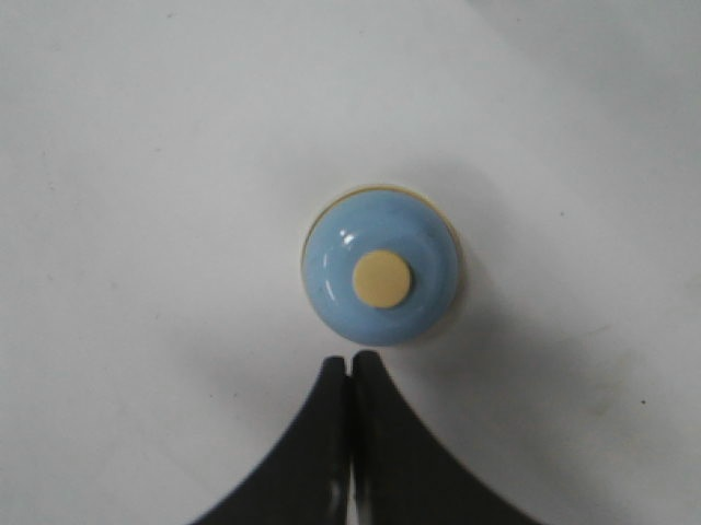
Input: Please work out how wide the bell seen at (381, 267) is. Report lengths in millimeters.
Output: The true width of the bell seen at (381, 267) is 59 millimeters.
Input: What's the depth of the bell seen at (381, 267) in this frame? Report lengths in millimeters.
Output: Looking through the camera, the bell seen at (381, 267) is about 184 millimeters away.
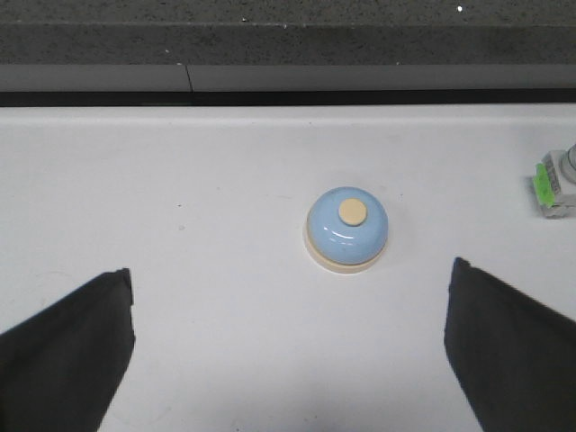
Input: What's the depth of the bell seen at (348, 228) in this frame? Report lengths in millimeters.
Output: Looking through the camera, the bell seen at (348, 228) is about 308 millimeters away.
